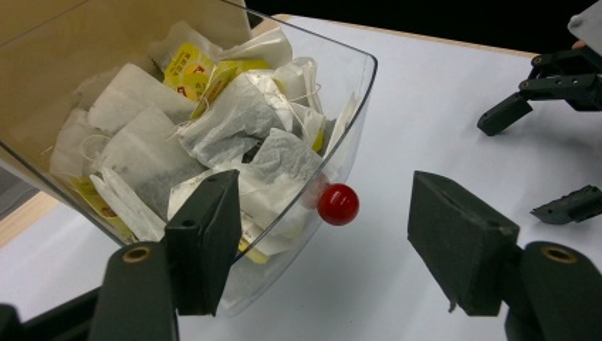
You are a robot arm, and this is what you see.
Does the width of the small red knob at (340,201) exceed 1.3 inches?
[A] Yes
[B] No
B
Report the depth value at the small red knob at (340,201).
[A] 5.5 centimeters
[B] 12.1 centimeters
B
